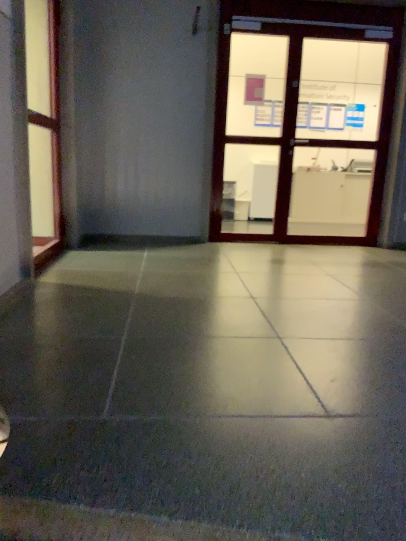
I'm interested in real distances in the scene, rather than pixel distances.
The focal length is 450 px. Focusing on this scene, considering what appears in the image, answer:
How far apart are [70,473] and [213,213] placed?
373 cm

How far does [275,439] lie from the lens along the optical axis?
1.32m

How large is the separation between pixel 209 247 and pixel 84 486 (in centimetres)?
348

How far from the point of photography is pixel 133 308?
2.46m

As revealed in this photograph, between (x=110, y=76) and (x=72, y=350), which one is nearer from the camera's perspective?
(x=72, y=350)

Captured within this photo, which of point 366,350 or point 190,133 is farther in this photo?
point 190,133

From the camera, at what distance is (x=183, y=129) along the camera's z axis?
4488 mm

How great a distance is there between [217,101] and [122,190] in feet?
4.20

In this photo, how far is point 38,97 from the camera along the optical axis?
3930 millimetres

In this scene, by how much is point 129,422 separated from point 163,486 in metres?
0.30

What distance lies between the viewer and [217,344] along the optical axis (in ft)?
6.64

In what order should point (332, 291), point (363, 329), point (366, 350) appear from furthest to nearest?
point (332, 291) → point (363, 329) → point (366, 350)

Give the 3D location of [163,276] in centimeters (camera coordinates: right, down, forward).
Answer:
(-28, 9, 322)

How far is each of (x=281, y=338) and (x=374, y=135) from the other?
352 centimetres

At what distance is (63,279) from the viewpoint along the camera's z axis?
3.04 meters

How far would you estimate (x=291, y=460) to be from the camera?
4.02 feet

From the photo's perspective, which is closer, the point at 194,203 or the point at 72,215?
the point at 72,215

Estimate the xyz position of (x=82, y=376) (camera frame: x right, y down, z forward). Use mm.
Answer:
(-438, 409, 1658)

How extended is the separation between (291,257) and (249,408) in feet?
9.00

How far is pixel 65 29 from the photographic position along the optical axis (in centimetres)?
373

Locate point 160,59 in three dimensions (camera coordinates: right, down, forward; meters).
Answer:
(-0.40, -1.97, 4.34)

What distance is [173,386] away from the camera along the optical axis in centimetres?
162

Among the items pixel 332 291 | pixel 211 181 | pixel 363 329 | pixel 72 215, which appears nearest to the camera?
pixel 363 329
